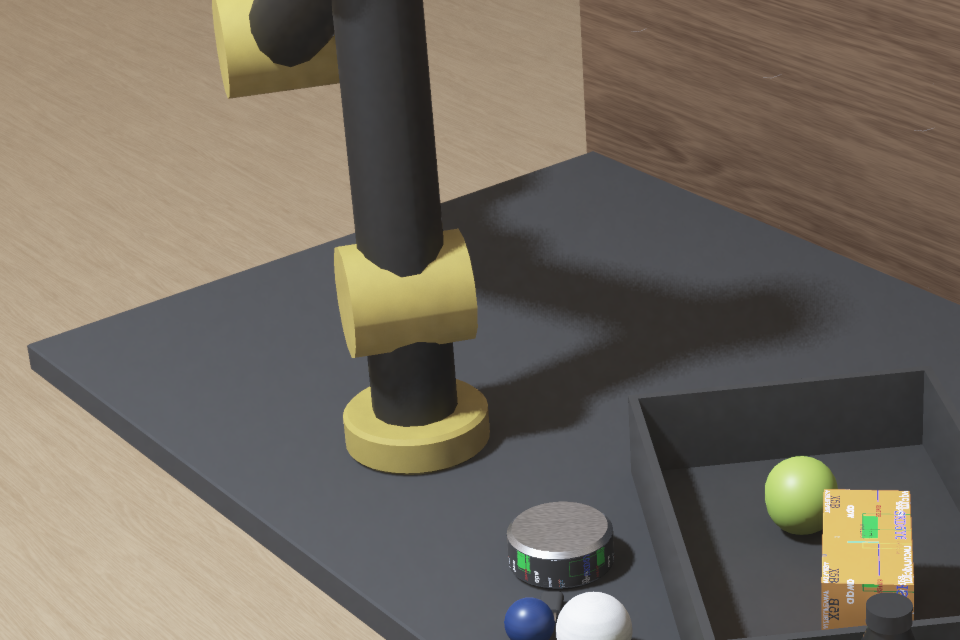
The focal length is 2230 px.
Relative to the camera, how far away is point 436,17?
5.28 metres

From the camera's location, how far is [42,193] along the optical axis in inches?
174.80

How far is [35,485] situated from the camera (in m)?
3.38

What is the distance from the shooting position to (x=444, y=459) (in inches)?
76.30

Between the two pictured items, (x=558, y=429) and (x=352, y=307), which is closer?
(x=352, y=307)

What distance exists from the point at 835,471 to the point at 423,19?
515 mm

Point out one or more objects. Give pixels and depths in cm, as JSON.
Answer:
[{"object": "can", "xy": [560, 545], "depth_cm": 175.7}, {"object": "box", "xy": [864, 552], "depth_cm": 163.2}]

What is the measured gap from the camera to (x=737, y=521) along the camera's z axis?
1833mm

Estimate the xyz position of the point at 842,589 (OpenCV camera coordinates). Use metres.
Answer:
(0.260, 0.193, 1.600)

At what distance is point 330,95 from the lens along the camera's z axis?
4.84 metres

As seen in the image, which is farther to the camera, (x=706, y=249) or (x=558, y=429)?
(x=706, y=249)

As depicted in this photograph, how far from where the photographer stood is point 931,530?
1.80 metres

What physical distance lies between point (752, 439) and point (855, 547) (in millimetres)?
283

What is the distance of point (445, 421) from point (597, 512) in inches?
8.25

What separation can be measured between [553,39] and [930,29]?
3022 mm

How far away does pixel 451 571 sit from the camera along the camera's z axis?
1799 millimetres

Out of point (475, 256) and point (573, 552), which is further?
point (475, 256)

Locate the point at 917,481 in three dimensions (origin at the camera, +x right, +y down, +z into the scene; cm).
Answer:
(36.6, 13.5, 187.2)
